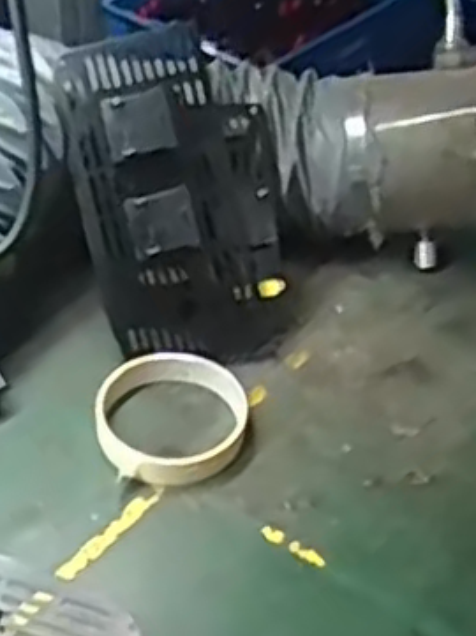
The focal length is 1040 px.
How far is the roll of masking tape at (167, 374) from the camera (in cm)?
58.1
